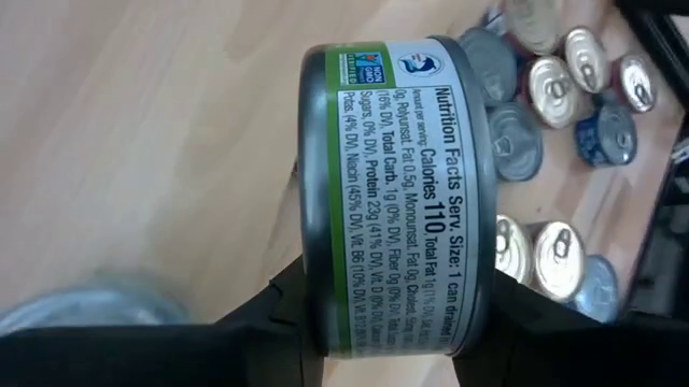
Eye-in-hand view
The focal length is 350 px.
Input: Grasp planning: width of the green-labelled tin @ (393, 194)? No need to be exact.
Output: 4 cm
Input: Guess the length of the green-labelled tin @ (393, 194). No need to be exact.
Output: Maybe 7 cm.
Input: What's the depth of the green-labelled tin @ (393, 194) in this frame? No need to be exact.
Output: Somewhere near 7 cm.
